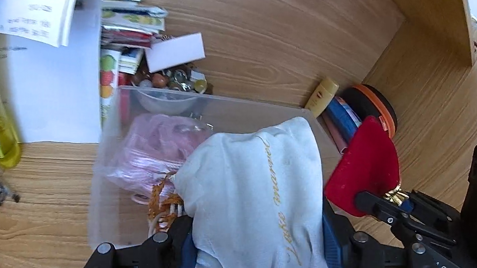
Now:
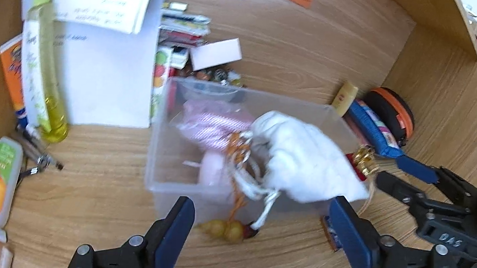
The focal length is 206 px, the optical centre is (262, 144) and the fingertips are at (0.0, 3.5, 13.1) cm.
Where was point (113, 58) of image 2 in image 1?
[54, 69]
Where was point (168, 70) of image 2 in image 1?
[117, 76]
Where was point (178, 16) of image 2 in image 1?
[130, 9]
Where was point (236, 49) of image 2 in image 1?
[200, 45]
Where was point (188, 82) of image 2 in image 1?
[140, 90]
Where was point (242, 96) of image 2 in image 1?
[202, 103]
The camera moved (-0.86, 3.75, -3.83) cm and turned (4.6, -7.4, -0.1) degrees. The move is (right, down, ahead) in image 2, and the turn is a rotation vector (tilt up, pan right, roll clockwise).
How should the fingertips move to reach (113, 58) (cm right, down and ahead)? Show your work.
Match in image 1: (54, 69)
Lens distortion: too large to triangulate
Depth ≈ 17.3 cm
Right of the camera ≈ -17.0 cm
Down from the camera ≈ -9.8 cm
From the fingertips = (right, down, depth) − fingertips = (-17.0, -9.8, 17.3) − (0.0, 3.5, 13.1) = (-17.0, -13.3, 4.2) cm
Would the fingertips close on that exact spot? no
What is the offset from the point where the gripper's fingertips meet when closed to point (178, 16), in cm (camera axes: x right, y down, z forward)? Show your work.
Match in image 1: (130, 9)
Lens distortion: too large to triangulate
Depth ≈ 21.3 cm
Right of the camera ≈ -11.0 cm
Down from the camera ≈ -16.7 cm
From the fingertips = (right, down, depth) − fingertips = (-11.0, -16.7, 21.3) − (0.0, 3.5, 13.1) = (-11.0, -20.2, 8.2) cm
Would the fingertips close on that exact spot? no
